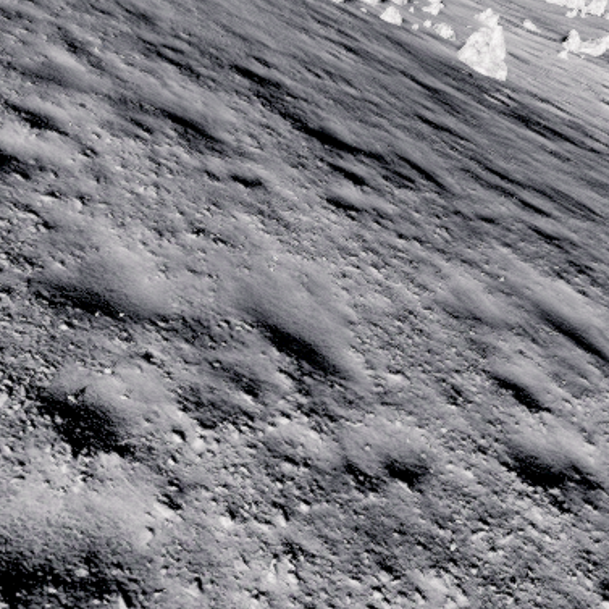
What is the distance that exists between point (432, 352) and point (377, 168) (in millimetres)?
4243

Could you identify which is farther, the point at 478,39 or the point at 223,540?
the point at 478,39

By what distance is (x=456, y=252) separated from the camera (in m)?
7.23

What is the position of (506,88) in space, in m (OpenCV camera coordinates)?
(6.40, -6.70, 18.26)

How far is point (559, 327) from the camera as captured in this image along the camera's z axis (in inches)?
263

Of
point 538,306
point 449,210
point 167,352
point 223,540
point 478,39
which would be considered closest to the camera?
point 223,540

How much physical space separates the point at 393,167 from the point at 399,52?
30.1 ft

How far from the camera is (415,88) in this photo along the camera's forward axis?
13.8 meters

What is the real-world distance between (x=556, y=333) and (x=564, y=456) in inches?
87.4

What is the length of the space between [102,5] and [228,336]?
8.06 m

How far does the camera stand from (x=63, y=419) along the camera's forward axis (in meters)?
3.06

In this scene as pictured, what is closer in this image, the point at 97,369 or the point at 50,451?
the point at 50,451

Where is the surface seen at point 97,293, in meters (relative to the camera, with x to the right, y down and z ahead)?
(-1.63, -0.07, 4.05)

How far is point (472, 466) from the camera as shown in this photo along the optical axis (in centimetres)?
410

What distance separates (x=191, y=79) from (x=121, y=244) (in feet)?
15.6

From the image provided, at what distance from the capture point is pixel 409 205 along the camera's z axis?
788cm

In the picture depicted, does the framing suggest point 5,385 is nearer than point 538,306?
Yes

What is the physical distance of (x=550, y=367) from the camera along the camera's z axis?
5.81 meters

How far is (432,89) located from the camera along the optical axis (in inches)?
566

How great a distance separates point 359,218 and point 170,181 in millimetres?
2421

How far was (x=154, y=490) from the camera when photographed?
9.53ft

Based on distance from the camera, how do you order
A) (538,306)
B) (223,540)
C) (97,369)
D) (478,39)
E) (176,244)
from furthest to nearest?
(478,39) > (538,306) > (176,244) > (97,369) > (223,540)

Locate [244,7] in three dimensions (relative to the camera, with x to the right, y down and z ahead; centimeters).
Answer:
(-147, -688, 1353)
